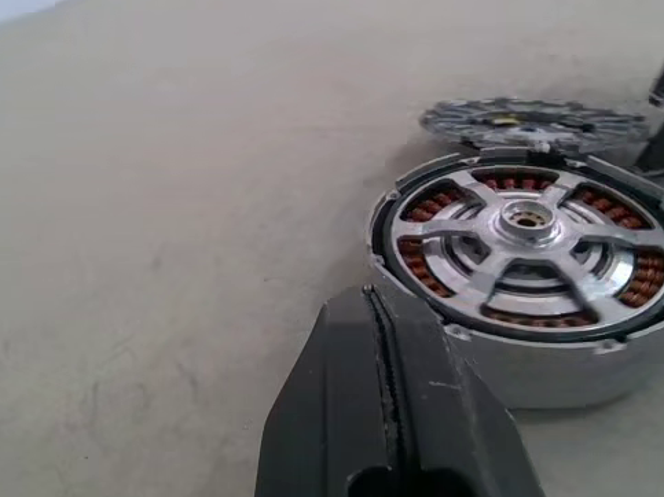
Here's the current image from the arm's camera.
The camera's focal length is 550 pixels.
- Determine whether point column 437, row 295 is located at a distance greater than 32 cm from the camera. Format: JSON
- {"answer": false}
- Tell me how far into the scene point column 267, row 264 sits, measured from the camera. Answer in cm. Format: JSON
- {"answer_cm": 20.0}
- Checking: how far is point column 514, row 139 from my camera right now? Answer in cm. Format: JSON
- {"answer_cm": 20.9}
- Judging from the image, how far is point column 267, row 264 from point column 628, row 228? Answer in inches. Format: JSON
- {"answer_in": 4.7}
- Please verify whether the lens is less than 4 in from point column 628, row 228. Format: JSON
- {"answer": false}
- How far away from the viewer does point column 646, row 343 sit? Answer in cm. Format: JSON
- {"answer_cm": 12.8}
